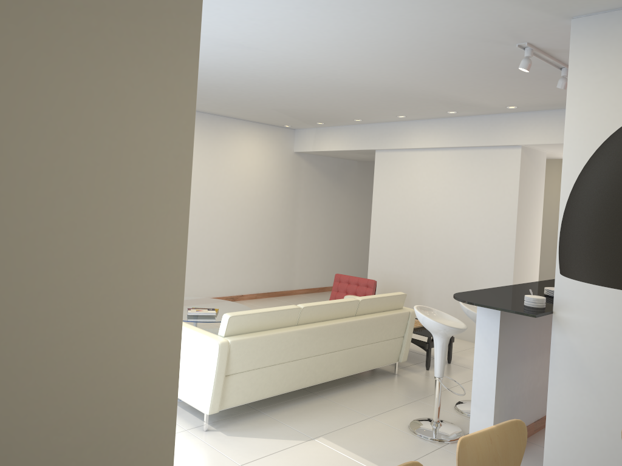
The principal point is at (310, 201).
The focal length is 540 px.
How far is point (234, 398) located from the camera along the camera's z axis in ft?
14.1

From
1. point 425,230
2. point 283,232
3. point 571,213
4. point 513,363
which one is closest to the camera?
point 571,213

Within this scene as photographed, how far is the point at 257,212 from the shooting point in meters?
9.74

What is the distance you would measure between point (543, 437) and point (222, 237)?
6020mm

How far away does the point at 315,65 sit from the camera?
210 inches

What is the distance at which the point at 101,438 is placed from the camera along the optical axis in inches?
73.8

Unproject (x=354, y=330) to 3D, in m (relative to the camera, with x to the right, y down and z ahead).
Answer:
(0.42, 1.24, 5.17)

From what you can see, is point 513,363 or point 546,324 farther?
point 546,324

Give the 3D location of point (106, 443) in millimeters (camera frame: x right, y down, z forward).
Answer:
(-717, 850, 1888)

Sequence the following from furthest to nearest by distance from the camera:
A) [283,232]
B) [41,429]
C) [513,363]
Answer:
[283,232]
[513,363]
[41,429]

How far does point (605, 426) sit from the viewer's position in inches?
132

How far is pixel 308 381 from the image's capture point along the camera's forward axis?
489 centimetres

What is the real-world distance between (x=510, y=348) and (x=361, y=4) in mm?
2810

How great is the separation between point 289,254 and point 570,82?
729 cm

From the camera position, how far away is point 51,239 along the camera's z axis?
1.73 meters

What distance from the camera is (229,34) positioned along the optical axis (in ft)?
14.7

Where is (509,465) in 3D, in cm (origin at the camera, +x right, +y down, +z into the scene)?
(90, 120, 243)

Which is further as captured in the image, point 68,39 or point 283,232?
point 283,232

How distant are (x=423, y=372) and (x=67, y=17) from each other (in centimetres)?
539

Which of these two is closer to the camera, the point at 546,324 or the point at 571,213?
the point at 571,213

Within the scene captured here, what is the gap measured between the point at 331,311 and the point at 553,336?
6.60ft

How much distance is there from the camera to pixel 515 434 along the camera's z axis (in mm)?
2471

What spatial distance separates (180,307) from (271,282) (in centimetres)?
804
